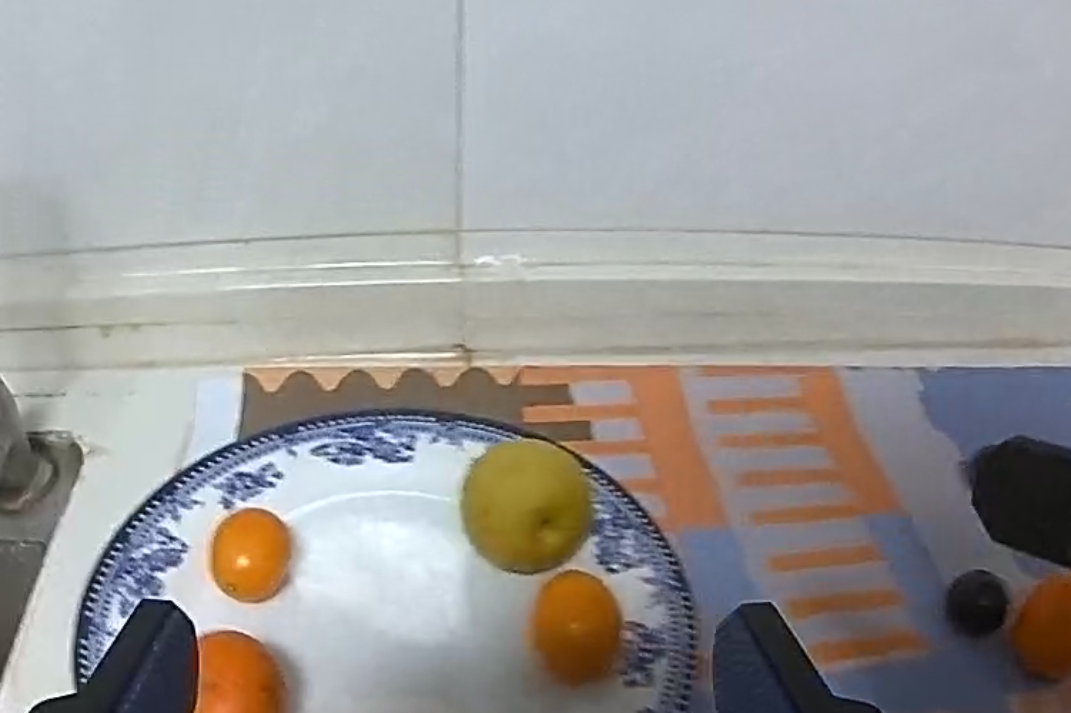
Once the picture is given a quarter turn to the left, is the yellow-green fruit at [524, 489] positioned lower or higher than the large orange at [238, 682]?
Higher.

If the picture were rotated 270 degrees clockwise, would the large orange at [238, 682] appear below or above the yellow-green fruit at [524, 489]?
Below.

